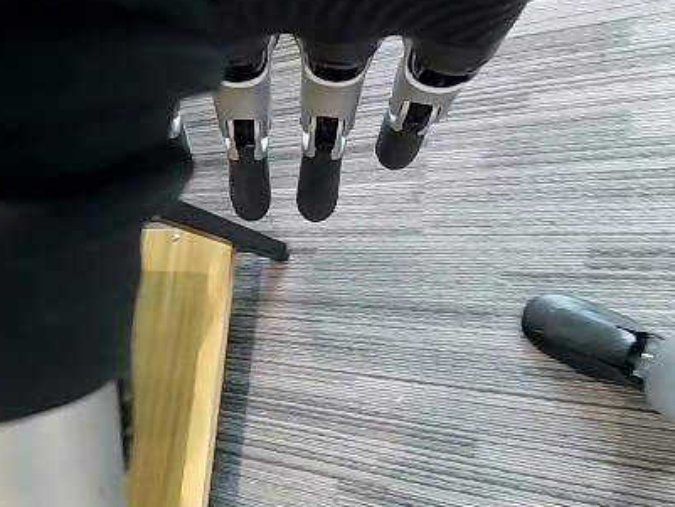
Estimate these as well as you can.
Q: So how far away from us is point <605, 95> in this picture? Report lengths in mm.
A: 567
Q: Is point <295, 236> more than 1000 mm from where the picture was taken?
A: No.
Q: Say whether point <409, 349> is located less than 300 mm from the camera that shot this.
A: No.
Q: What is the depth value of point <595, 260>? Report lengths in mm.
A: 551
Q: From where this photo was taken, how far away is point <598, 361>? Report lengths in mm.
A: 514
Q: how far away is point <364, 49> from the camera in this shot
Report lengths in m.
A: 0.102
